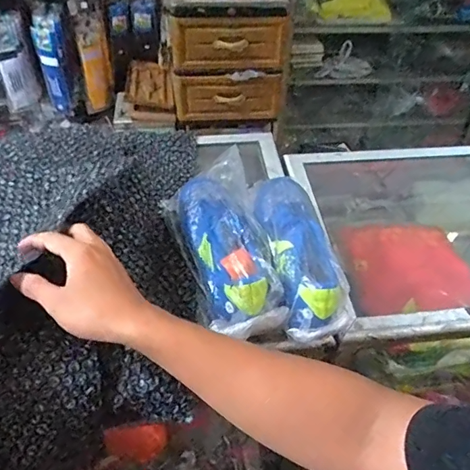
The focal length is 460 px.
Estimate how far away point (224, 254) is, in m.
0.537
